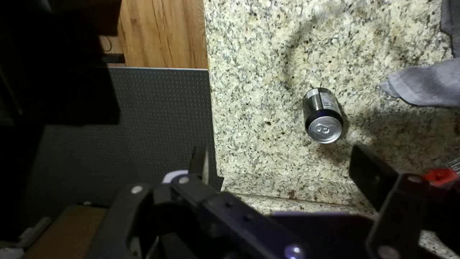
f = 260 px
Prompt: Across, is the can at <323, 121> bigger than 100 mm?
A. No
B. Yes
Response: A

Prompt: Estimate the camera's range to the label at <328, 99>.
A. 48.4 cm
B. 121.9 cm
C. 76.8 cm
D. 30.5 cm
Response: A

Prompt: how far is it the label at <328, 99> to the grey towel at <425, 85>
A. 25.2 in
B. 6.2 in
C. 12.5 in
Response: B

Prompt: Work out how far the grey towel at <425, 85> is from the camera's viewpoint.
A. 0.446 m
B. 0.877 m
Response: A

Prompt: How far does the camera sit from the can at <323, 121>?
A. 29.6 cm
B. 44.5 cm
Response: B

